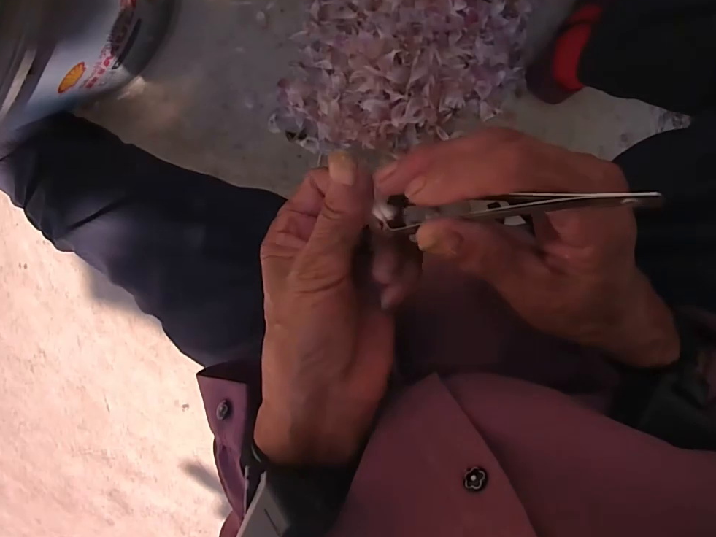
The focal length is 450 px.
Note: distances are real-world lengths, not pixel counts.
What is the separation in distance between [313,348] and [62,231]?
34.2cm

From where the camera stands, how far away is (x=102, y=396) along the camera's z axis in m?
0.77

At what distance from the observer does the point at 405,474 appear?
0.20 m

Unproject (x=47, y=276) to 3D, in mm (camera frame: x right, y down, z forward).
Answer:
(-544, 0, 650)

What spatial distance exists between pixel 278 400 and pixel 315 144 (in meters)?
0.44

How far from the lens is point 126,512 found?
0.93 m

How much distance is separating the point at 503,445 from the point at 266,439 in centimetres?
11.6

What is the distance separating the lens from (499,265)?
0.17m

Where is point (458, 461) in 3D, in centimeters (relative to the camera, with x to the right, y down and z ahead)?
(4.8, 9.1, 19.6)

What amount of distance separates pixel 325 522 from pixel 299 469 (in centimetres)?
3.6

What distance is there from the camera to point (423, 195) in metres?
0.16

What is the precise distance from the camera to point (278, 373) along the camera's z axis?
0.649ft

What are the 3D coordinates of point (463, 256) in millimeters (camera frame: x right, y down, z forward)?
(39, -5, 164)

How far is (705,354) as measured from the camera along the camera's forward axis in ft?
0.67

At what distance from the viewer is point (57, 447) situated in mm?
834

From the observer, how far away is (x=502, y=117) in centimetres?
57.1
